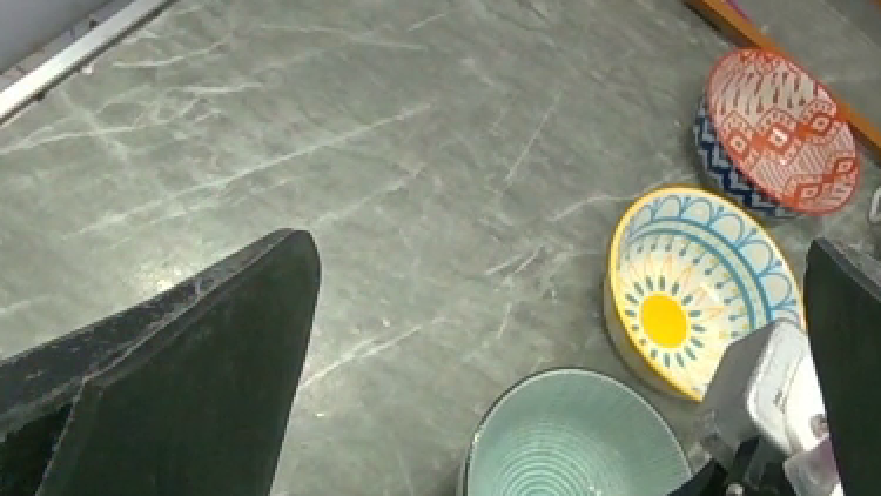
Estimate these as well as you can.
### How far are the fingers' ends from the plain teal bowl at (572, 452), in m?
Approx. 0.308 metres

